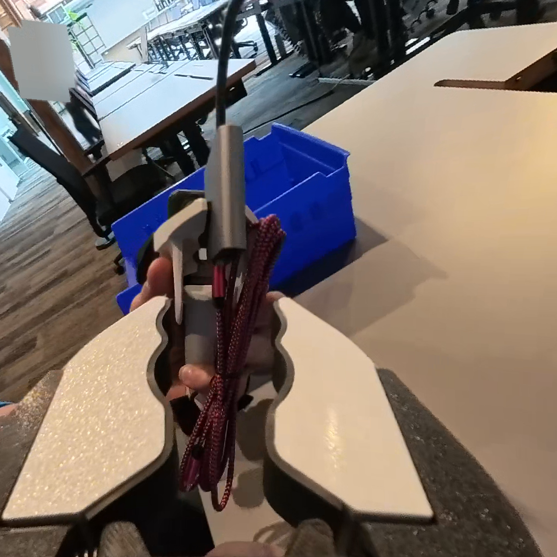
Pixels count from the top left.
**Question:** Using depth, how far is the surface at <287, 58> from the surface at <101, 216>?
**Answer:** 3.86 metres

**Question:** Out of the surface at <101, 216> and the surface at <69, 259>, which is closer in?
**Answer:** The surface at <101, 216>

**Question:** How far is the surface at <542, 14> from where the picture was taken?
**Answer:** 2.73 metres

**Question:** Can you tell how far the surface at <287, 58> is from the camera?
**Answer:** 5.01 metres

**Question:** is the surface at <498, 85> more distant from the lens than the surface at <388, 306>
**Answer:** Yes

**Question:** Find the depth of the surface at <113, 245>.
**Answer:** 2.96 metres

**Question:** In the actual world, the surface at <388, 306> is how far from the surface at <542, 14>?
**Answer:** 3.18 metres

